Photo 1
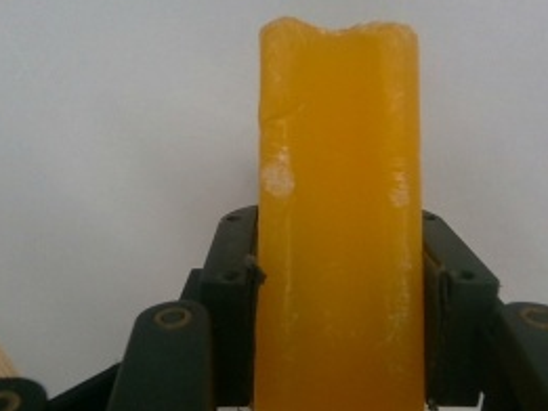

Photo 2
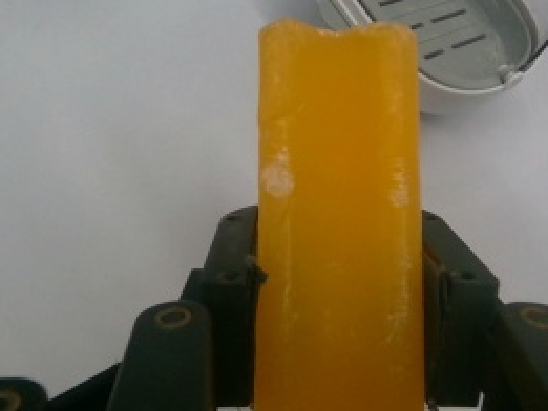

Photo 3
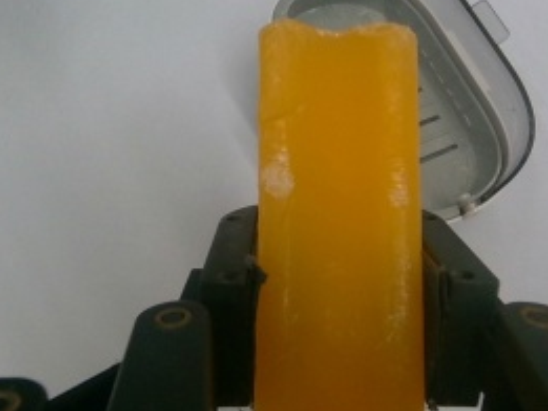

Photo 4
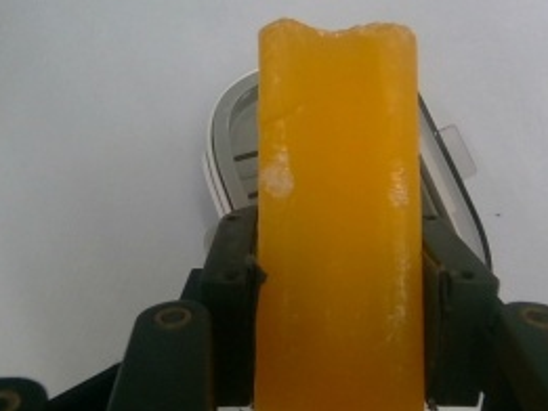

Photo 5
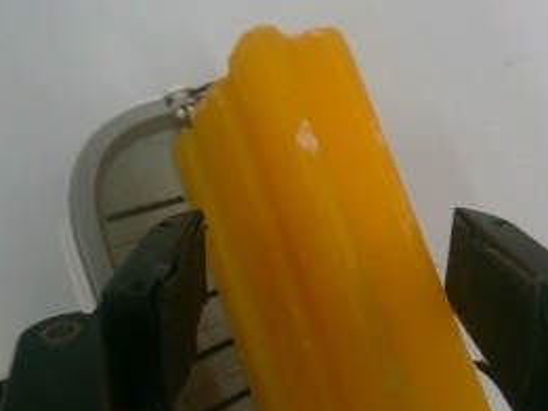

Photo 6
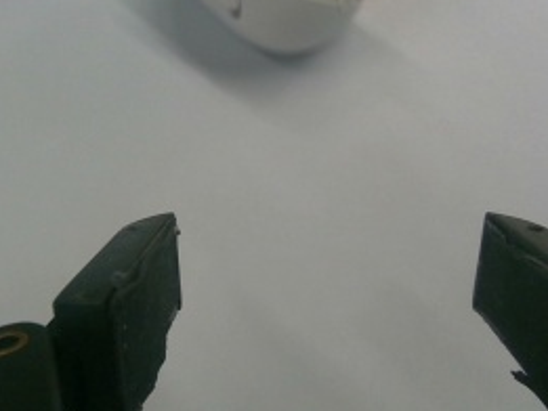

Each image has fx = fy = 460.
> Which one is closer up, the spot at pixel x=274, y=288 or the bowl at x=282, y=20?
The spot at pixel x=274, y=288
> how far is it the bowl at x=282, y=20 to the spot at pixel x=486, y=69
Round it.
12 centimeters
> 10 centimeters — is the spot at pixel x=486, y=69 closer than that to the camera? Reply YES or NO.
NO
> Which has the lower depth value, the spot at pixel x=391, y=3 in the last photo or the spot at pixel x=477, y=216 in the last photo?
The spot at pixel x=477, y=216 in the last photo
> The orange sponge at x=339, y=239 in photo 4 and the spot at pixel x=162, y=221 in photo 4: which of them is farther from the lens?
The spot at pixel x=162, y=221 in photo 4
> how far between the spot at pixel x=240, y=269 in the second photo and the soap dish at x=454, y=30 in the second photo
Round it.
19 centimeters
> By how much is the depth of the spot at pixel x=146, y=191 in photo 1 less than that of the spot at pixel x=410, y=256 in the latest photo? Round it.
3 centimeters
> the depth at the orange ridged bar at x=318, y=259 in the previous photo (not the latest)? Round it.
8 centimeters
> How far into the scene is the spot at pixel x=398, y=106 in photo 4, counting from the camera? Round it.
9 centimeters
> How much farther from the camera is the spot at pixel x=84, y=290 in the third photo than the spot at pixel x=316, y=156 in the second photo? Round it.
14 centimeters
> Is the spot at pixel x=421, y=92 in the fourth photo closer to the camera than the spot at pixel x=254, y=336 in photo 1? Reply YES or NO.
NO
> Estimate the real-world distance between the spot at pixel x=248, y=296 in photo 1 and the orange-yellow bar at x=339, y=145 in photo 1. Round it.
3 centimeters
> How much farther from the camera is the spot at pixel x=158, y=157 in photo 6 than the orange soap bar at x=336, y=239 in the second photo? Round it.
15 centimeters
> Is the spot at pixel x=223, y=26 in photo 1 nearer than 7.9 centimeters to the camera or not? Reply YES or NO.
NO
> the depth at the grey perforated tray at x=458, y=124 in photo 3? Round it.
21 centimeters
